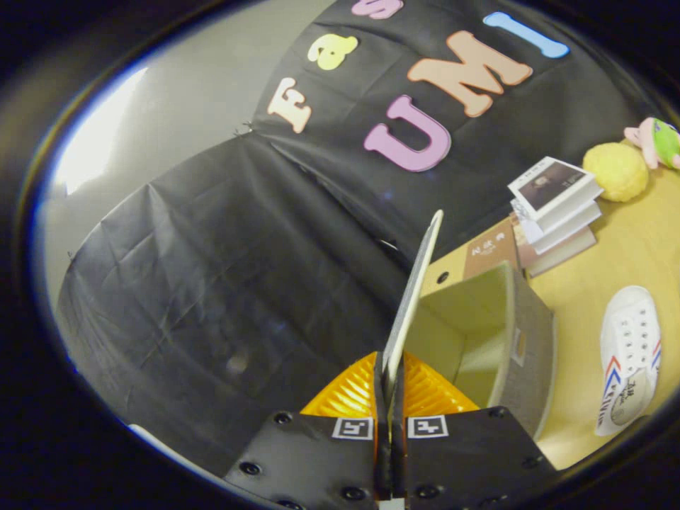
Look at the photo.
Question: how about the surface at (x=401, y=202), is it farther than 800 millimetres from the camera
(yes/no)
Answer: Yes.

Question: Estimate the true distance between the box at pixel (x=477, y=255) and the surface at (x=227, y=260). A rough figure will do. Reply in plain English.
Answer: About 873 millimetres.

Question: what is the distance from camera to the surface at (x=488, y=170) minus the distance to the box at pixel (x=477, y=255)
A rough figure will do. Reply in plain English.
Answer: Close to 127 millimetres.

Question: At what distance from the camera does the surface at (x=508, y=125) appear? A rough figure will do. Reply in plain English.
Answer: It's about 530 millimetres away.

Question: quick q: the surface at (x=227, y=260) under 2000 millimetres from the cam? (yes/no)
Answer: Yes.

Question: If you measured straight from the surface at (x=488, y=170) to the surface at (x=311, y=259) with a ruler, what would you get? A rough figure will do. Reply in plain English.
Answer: Somewhere around 839 millimetres.

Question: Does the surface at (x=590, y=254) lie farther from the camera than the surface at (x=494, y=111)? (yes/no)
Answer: No.

